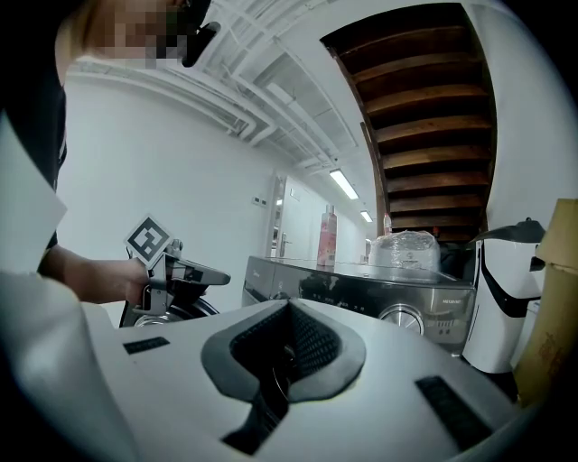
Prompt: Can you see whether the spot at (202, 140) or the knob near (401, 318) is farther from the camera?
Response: the spot at (202, 140)

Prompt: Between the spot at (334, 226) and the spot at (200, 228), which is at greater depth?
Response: the spot at (200, 228)

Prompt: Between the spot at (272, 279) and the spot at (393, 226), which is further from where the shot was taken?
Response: the spot at (393, 226)

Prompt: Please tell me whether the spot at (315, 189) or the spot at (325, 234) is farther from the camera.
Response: the spot at (315, 189)

